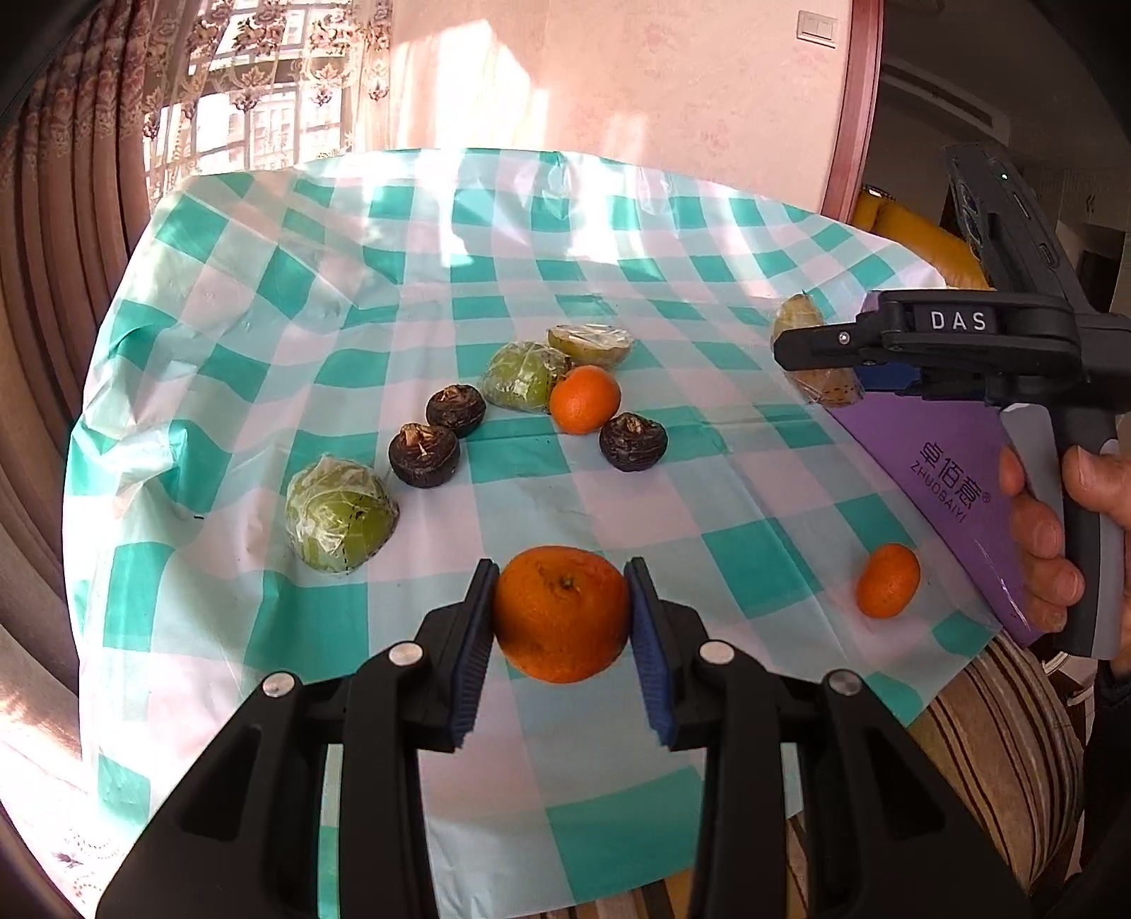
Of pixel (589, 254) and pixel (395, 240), pixel (395, 240) is higher.
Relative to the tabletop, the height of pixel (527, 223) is 5.4 centimetres.
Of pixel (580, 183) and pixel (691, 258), pixel (691, 258) is lower.
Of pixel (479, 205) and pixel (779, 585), pixel (779, 585) is lower.
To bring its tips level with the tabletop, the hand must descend 5.6 centimetres.
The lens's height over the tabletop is 16.8 centimetres.
